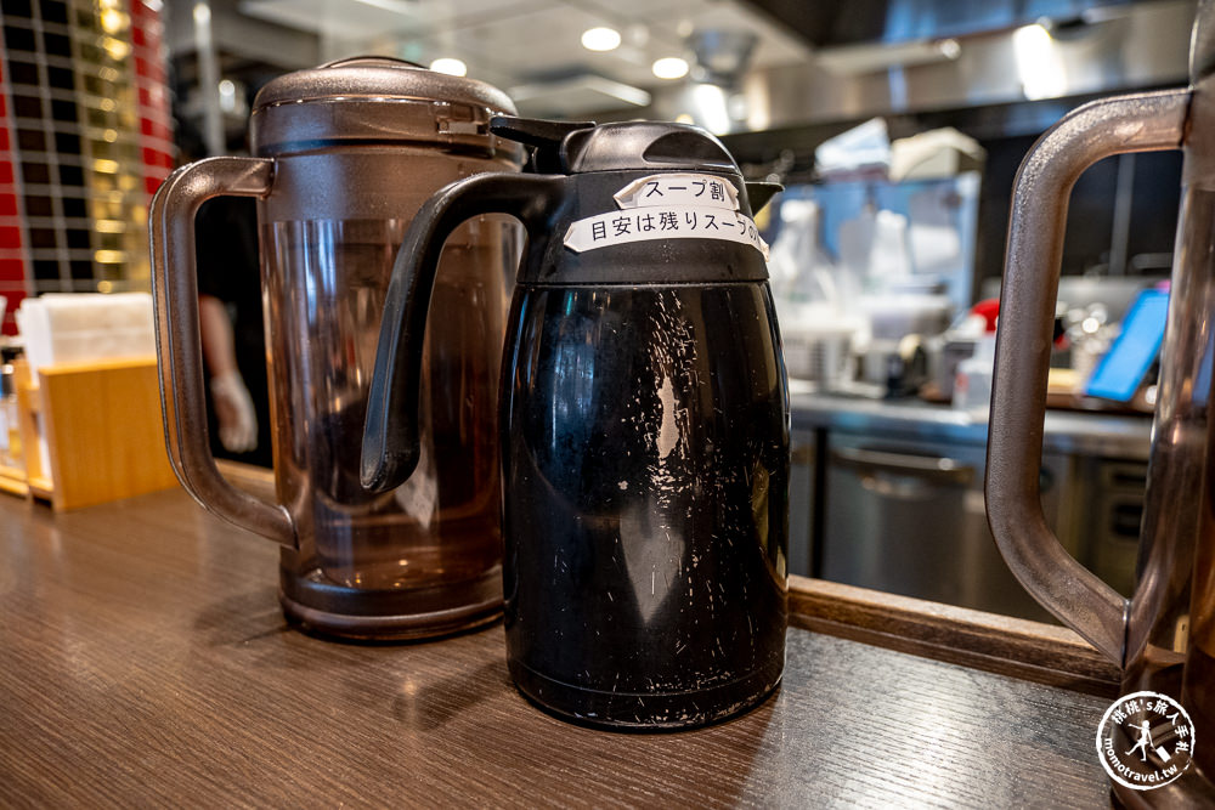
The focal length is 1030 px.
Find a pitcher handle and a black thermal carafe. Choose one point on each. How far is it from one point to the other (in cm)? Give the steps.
Pitcher handle: at (1034, 352), depth ~ 34.7 cm
Black thermal carafe: at (620, 424), depth ~ 37.5 cm
Difference across the image ~ 14.1 cm
Depth difference = 37.5 - 34.7 = 2.8 cm
Straight-line distance = sqrt(difference across the image**2 + depth difference**2) = sqrt(14.1**2 + 2.8**2) = 14.4 cm
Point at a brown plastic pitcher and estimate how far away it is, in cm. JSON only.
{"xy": [331, 340], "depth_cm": 45.7}
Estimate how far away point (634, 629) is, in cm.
38.6
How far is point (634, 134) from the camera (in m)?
0.385
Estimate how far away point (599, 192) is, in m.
0.385
